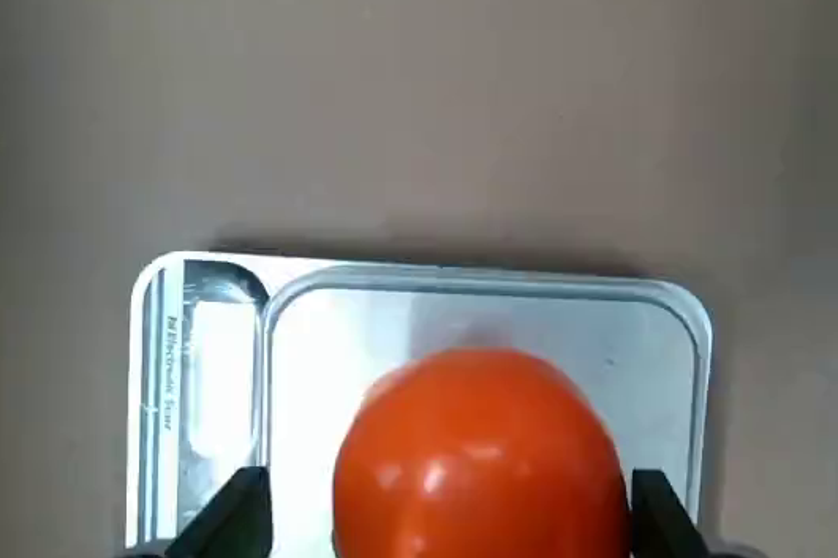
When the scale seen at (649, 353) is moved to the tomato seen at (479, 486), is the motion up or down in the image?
Down.
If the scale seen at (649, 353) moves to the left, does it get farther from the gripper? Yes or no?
No.
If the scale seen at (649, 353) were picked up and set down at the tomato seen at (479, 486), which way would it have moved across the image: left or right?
Left.
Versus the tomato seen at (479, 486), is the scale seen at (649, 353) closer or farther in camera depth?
Farther.
